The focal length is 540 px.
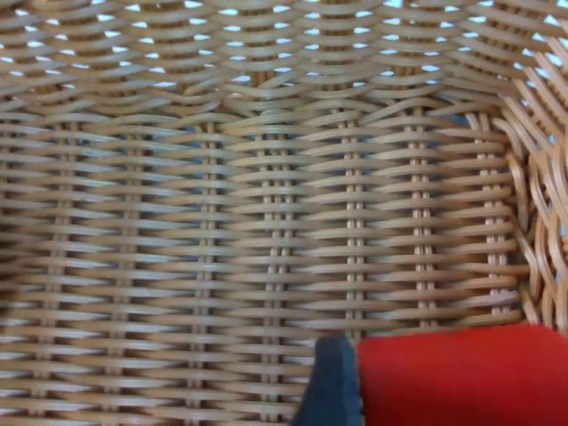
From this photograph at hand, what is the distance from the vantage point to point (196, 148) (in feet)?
0.596

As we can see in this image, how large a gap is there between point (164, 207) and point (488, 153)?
10.5cm

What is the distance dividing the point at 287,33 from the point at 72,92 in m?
0.075

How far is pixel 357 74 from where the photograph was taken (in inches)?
6.75

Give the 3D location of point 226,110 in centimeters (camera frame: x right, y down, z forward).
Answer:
(-1.9, -4.0, 18.3)

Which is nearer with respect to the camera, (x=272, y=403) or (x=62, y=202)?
(x=272, y=403)

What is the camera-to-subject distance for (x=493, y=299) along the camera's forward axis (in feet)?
0.530

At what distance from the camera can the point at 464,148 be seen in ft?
0.565

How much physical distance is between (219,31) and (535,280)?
0.389 ft

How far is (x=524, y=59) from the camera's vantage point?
15.9cm

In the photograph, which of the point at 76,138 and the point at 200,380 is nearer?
the point at 200,380

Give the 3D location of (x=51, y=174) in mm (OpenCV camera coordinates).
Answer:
(-78, -18, 185)

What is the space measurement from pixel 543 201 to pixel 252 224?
0.088 metres

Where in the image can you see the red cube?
(458, 376)

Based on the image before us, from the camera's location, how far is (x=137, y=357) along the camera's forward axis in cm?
16.8

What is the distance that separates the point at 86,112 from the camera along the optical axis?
0.614 ft

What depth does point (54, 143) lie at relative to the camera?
18.6cm

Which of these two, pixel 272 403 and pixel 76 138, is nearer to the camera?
pixel 272 403
